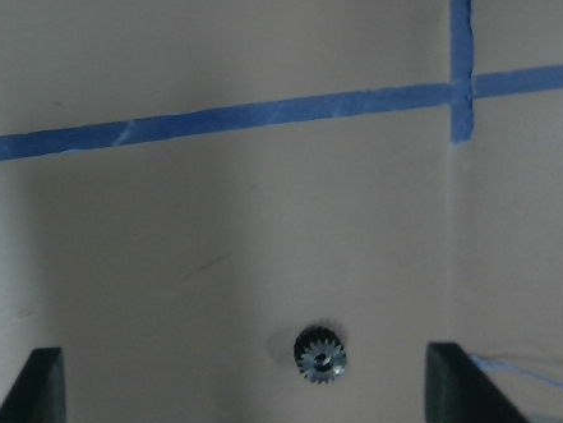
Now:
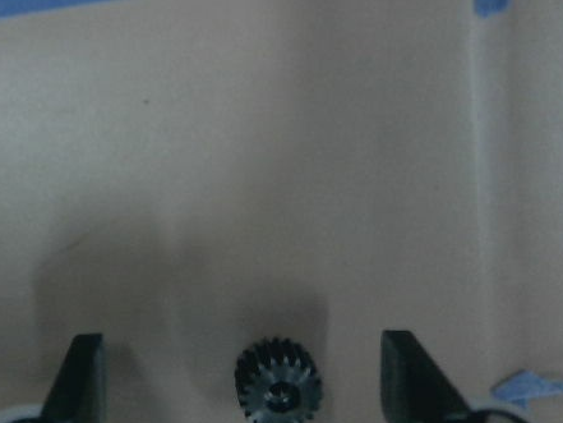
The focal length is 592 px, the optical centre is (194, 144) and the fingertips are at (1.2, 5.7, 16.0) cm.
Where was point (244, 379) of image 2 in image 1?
[300, 350]
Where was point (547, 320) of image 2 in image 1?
[485, 324]
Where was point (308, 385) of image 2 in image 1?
[338, 356]
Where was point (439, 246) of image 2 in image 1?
[422, 277]
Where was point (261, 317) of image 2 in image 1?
[311, 315]
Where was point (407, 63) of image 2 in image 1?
[409, 169]
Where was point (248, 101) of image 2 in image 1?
[313, 188]
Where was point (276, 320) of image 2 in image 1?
[320, 317]
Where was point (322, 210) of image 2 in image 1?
[352, 253]
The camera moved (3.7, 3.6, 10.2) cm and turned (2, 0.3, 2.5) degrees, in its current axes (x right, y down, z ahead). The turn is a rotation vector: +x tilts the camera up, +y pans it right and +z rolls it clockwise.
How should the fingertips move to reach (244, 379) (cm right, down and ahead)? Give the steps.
Match in image 1: (300, 350)
Lens distortion: small
Without the rotation = (300, 350) rotated by (-2, -0.3, -2.5) degrees = (308, 368)
Parallax in x = 308 - 244 = 64 px
Pixels from centre = 308 - 194 = 114 px
Depth = (focal length * move right - pixels from centre * move ahead) / parallax = (592 * 3.7 - 114 * 10.2) / 64 = (2190.4 - 1162.8) / 64 = 1027.6 / 64 = 16.1 cm
Right of the camera = (x - centre x) * depth / focal length = (244 - 194) * 16.1 / 592 = 1.4 cm
Down from the camera = (y - centre y) * depth / focal length = (379 - 144) * 16.1 / 592 = 6.4 cm
From the fingertips = (right, down, depth) - fingertips = (1.4, 6.4, 16.1) - (1.2, 5.7, 16.0) = (0.2, 0.7, 0.1) cm
Is that point where the fingertips would close? yes
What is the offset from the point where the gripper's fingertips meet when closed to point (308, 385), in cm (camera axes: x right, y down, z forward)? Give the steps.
Match in image 1: (338, 356)
Lens distortion: small
Without the rotation = (338, 356) rotated by (-2, -0.3, -2.5) degrees = (346, 373)
Parallax in x = 346 - 308 = 38 px
Pixels from centre = 346 - 194 = 152 px
Depth = (focal length * move right - pixels from centre * move ahead) / parallax = (592 * 3.7 - 152 * 10.2) / 38 = (2190.4 - 1550.4) / 38 = 640 / 38 = 16.8 cm
Right of the camera = (x - centre x) * depth / focal length = (308 - 194) * 16.8 / 592 = 3.2 cm
Down from the camera = (y - centre y) * depth / focal length = (385 - 144) * 16.8 / 592 = 6.8 cm
From the fingertips = (right, down, depth) - fingertips = (3.2, 6.8, 16.8) - (1.2, 5.7, 16.0) = (2.0, 1.1, 0.8) cm
Is that point where the fingertips would close? maybe
